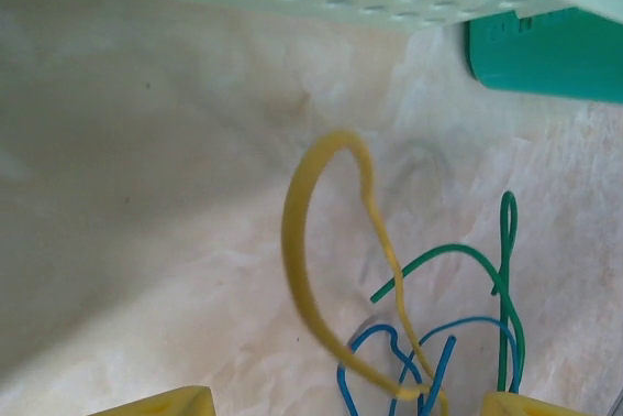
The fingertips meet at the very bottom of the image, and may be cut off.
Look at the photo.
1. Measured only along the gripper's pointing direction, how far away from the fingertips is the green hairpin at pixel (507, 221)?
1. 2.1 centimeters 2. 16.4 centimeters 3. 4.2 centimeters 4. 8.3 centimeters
2.
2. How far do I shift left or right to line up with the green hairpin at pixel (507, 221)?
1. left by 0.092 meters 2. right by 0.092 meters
2.
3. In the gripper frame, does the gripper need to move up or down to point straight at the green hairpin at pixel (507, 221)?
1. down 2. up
1.
